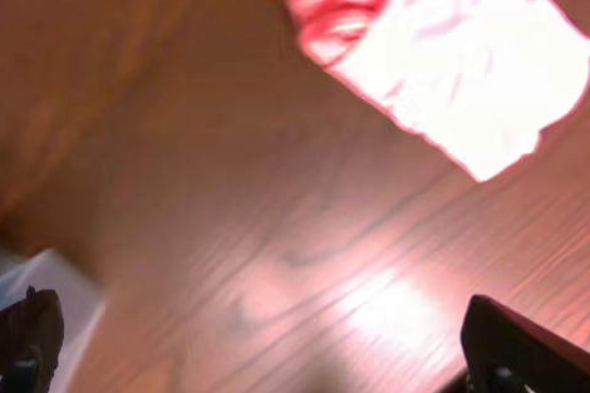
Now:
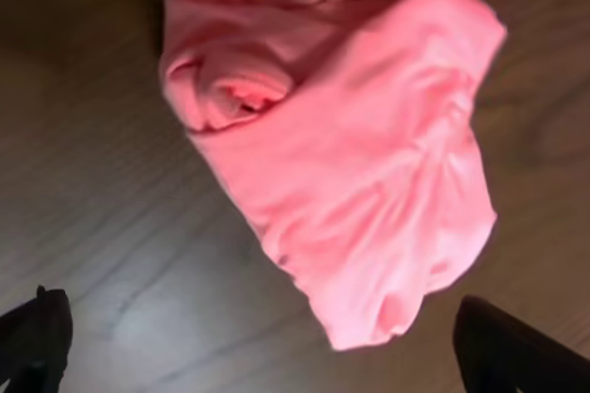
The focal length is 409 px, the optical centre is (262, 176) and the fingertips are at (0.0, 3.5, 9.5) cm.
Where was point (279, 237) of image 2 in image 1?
[404, 110]
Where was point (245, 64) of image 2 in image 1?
[339, 16]
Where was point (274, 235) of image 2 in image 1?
[400, 109]
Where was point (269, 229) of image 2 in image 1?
[394, 106]
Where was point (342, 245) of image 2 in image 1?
[448, 99]
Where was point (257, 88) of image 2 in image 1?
[351, 25]
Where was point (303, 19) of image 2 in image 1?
out of view
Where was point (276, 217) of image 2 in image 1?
[396, 97]
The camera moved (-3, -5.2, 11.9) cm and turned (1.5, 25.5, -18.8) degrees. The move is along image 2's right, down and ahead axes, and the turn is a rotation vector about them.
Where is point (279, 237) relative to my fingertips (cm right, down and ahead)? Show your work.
Match in image 1: (404, 110)
Lens distortion: small
With the camera's turn undone = (404, 110) rotated by (-1.5, -25.5, 18.8) degrees = (230, 142)
Parallax in y = 142 - 237 = -95 px
Pixels from centre = 142 - 176 = -34 px
Depth = (focal length × move down - pixels from centre × move ahead) / parallax = (409 × (-5.2) - (-34) × 11.9) / (-95) = (-2126.8 - (-404.6)) / (-95) = -1722.2 / (-95) = 18.1 cm
Right of the camera = (x - centre x) × depth / focal length = (279 - 262) × 18.1 / 409 = 0.8 cm
Down from the camera = (y - centre y) × depth / focal length = (237 - 176) × 18.1 / 409 = 2.7 cm
Offset = (right, down, depth) - fingertips = (0.8, 2.7, 18.1) - (0.0, 3.5, 9.5) = (0.8, -0.8, 8.6) cm
Between the fingers? no
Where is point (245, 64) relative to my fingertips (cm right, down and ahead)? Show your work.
Match in image 1: (339, 16)
Lens distortion: too large to triangulate
Depth ≈ 13.7 cm
Right of the camera = (x - centre x) × depth / focal length = (245 - 262) × 13.7 / 409 = -0.6 cm
Down from the camera = (y - centre y) × depth / focal length = (64 - 176) × 13.7 / 409 = -3.8 cm
Offset = (right, down, depth) - fingertips = (-0.6, -3.8, 13.7) - (0.0, 3.5, 9.5) = (-0.6, -7.3, 4.2) cm
Between the fingers? no
